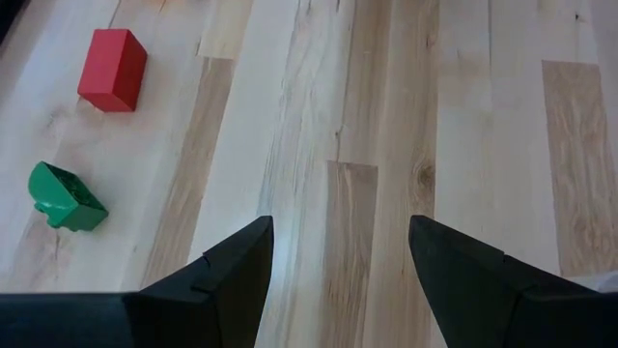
1. What's the straight distance from the red block near [112, 69] over to the green block near [66, 197]? Measure in cm. No need to be exact. Number only.
10
2. What's the range from the camera to the green block near [66, 197]? Measure in cm. No need to be exact. Number only.
21
3. Which of the two, point [264, 285] or the red block near [112, 69], is further from the camera?
red block near [112, 69]
4. Ranking point [419, 295] and point [493, 298] by distance from the camera, which comes out farther?
point [419, 295]
